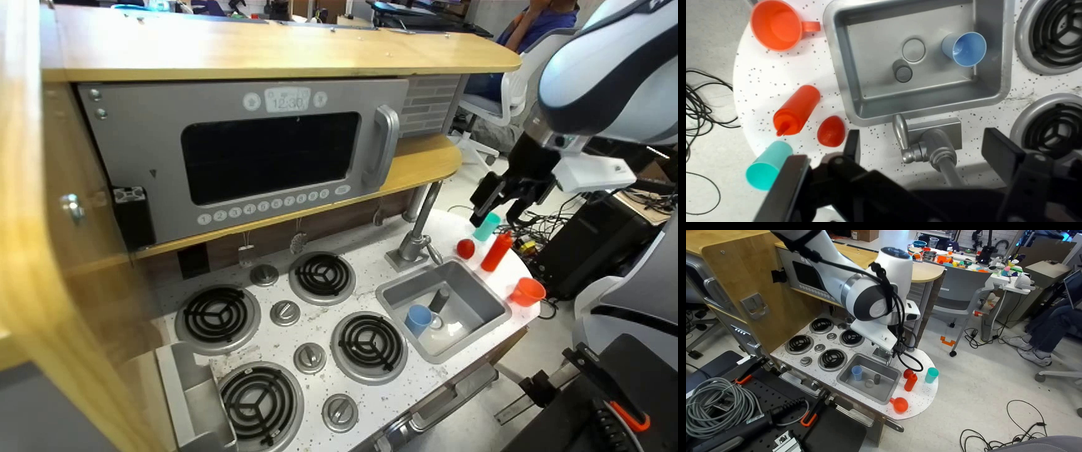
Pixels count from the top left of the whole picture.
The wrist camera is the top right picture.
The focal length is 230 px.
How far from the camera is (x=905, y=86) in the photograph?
0.373 m

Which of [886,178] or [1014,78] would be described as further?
[1014,78]

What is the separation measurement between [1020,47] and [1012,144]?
0.743 ft

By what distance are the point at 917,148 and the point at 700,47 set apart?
3.029 ft

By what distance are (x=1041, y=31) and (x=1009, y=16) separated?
4.4cm

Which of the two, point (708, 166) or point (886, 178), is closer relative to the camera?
point (886, 178)

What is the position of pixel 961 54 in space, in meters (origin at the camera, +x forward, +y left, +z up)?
(0.312, -0.107, 0.077)

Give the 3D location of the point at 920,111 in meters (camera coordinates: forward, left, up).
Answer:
(0.337, -0.054, -0.001)

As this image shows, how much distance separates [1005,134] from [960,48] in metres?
0.156

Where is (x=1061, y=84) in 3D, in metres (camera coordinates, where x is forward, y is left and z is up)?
(0.330, -0.259, 0.039)

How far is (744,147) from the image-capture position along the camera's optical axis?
3.295 feet

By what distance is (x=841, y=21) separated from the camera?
312 mm

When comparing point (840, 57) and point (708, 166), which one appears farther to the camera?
point (708, 166)

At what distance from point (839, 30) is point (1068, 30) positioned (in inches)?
11.82

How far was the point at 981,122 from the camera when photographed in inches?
13.74

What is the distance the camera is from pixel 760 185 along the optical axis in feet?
1.015

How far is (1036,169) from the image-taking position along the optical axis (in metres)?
0.109

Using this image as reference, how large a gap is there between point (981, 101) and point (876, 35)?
0.185 meters

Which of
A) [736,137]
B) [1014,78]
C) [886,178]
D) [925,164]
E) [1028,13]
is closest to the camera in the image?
[886,178]

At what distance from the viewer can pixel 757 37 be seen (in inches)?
10.44

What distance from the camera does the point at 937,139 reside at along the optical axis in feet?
1.044

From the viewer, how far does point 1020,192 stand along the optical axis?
0.087m

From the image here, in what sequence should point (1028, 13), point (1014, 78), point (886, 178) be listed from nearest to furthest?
point (886, 178) → point (1028, 13) → point (1014, 78)
